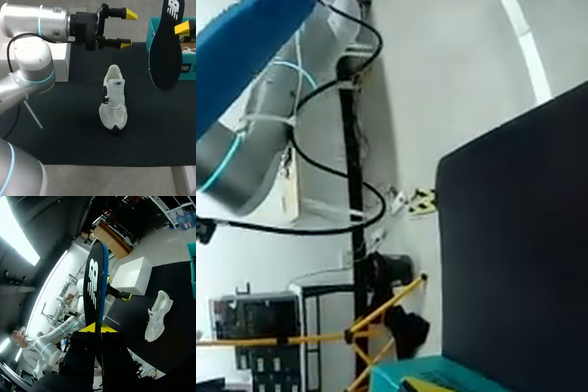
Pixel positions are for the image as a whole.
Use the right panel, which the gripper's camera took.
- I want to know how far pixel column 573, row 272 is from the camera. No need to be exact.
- I'd estimate 0.4 metres.
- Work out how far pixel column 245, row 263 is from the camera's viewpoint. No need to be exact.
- That's 2.8 metres.
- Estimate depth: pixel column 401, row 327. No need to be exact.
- Estimated at 2.4 metres.
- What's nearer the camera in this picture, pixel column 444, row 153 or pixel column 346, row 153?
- That's pixel column 444, row 153.
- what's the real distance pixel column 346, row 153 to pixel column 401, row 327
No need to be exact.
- That's roughly 1.8 metres.
